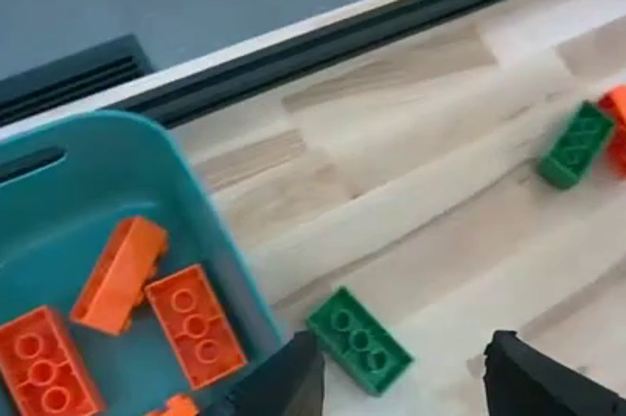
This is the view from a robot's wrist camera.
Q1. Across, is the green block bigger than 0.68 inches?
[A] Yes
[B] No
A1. [A]

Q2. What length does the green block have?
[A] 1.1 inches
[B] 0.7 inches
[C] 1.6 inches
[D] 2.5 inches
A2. [D]

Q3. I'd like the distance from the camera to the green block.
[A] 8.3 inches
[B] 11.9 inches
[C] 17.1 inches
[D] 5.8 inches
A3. [B]

